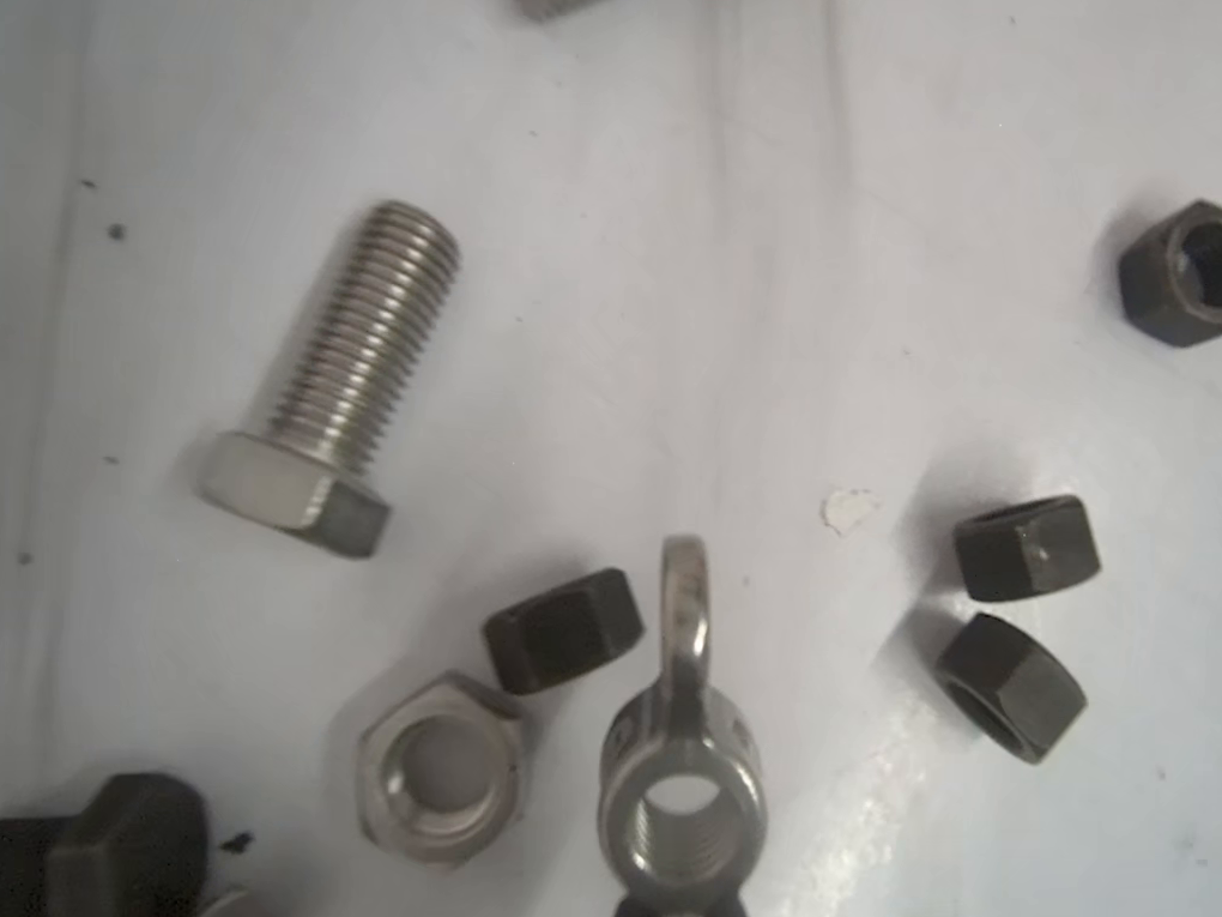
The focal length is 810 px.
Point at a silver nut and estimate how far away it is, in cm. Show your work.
Position in the image: (443, 752)
Opposite edges: (386, 715), (501, 831)
Size in pixels = sqrt((501 - 386)^2 + (831 - 715)^2) = 163 px
Actual size ≈ 2.3 cm
Depth = focal length * actual size / size in pixels = 810 * 2.3 / 163 = 11.4 cm
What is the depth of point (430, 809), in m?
0.123
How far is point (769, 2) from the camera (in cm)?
14.7
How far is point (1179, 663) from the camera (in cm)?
14.9
